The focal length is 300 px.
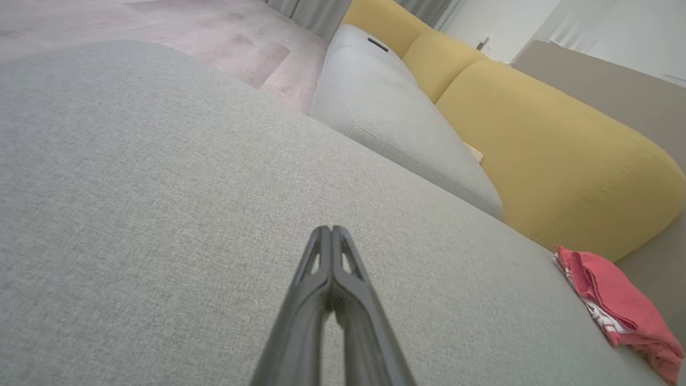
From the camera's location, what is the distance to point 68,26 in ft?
3.155

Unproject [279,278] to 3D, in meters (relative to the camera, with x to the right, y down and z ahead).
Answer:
(-0.045, 0.061, 0.207)

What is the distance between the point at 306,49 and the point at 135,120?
103.89 inches

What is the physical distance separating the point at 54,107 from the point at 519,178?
3.437ft

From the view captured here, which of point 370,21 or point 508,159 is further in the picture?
point 370,21

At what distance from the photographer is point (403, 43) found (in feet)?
8.903

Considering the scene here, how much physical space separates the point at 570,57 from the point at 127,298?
1875mm

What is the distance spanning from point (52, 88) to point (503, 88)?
138.6 cm

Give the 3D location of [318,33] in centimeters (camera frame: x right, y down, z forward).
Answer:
(-29.1, -185.2, 353.3)

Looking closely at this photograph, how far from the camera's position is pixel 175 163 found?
0.235 meters

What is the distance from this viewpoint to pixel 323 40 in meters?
3.382

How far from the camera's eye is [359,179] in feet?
1.226

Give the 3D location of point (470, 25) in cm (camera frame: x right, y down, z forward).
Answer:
(108.3, -142.5, 262.7)

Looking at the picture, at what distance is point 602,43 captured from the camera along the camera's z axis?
163.0 centimetres

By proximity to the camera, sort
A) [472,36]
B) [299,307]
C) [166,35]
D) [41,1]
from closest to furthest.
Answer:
[299,307] < [41,1] < [166,35] < [472,36]

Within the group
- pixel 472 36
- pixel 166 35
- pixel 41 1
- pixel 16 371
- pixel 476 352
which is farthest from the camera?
pixel 472 36

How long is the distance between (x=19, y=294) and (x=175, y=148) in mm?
149

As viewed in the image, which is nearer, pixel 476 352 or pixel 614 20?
pixel 476 352

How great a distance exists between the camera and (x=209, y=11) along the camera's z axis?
196.1 cm

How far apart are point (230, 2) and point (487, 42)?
2061 millimetres

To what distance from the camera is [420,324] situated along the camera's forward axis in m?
0.247

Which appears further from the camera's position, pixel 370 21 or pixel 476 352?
pixel 370 21

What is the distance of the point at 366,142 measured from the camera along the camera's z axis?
710 mm
